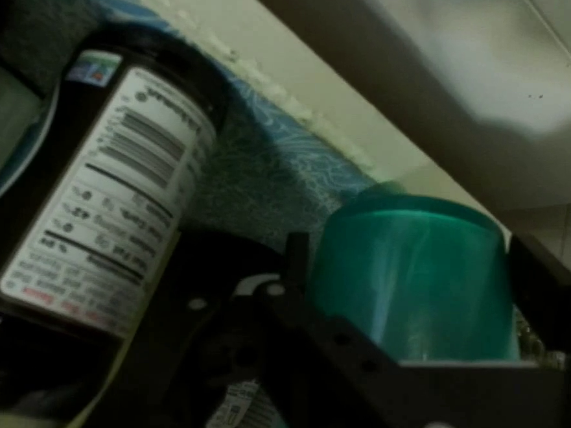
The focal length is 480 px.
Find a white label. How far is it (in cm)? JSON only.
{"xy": [83, 268], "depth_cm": 10.4}
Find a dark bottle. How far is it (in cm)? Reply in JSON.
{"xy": [17, 320], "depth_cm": 9.7}
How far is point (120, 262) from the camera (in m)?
0.110
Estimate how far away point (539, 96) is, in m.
0.244
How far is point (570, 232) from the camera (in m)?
0.384
